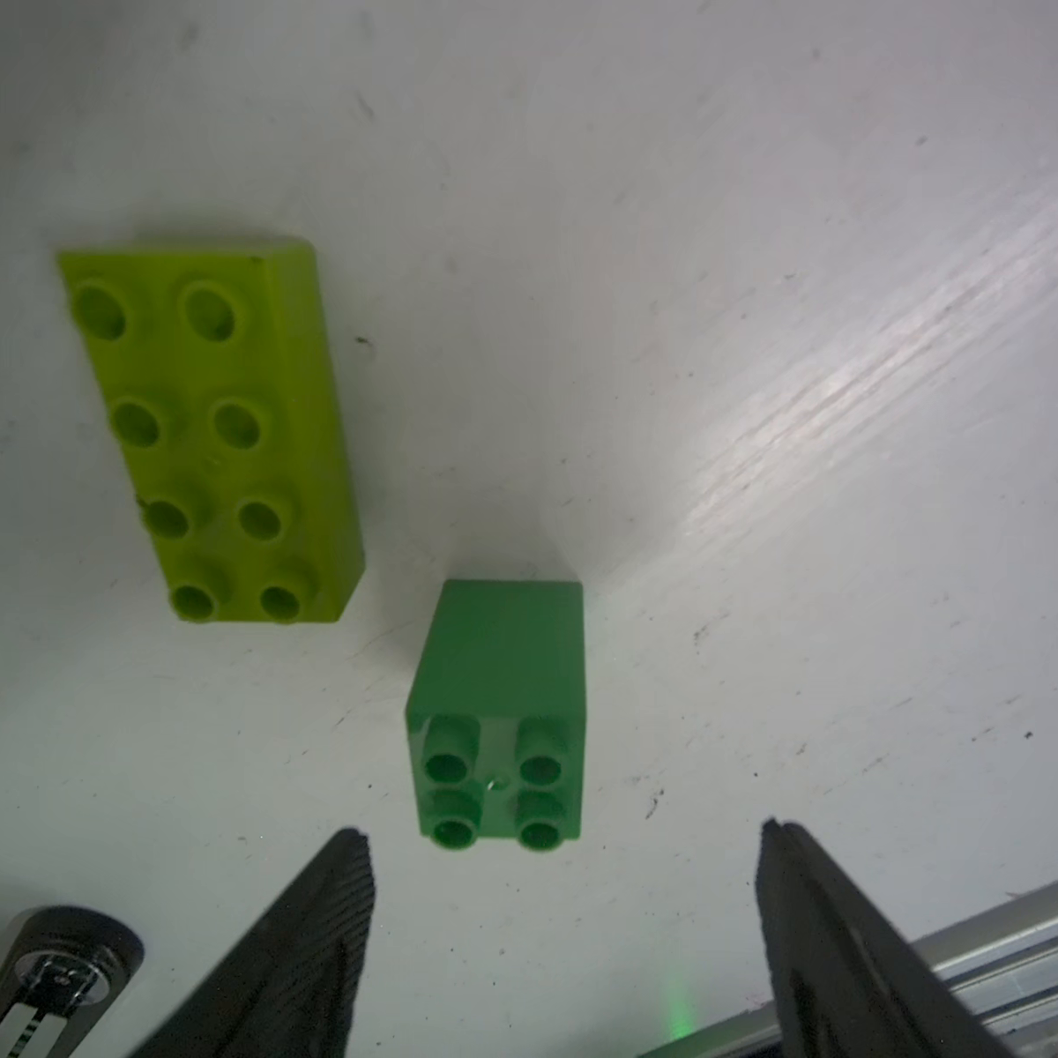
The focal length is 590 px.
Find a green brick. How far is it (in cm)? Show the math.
Position in the image: (198, 324)
Opposite edges: (185, 250), (246, 620)
Apparent span = √((246 − 185)² + (620 − 250)²) = 375 px
Actual span ≈ 6.1 cm
Depth = focal length × actual span / apparent span = 590 × 6.1 / 375 = 9.6 cm
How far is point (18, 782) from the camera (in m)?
0.165
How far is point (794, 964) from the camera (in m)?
0.085
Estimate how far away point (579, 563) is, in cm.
13.3
